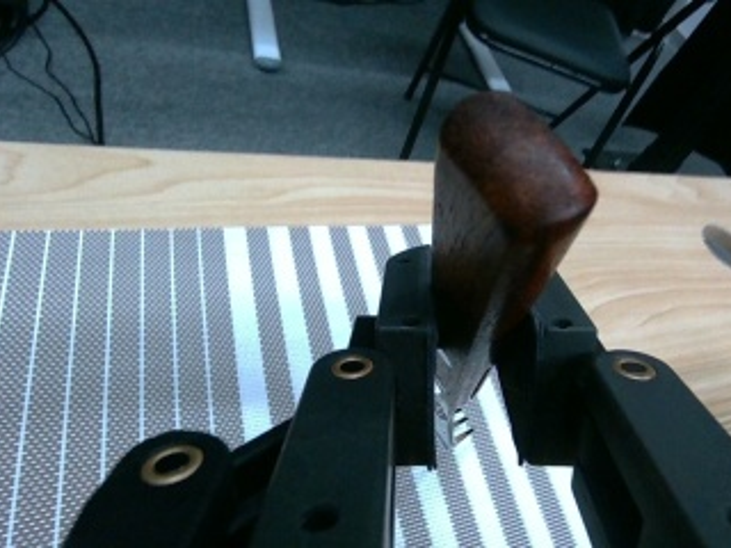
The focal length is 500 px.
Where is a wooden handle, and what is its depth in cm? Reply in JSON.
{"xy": [512, 188], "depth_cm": 5.7}
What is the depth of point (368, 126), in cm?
128.0
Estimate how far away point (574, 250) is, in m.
0.345
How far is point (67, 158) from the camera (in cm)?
25.0
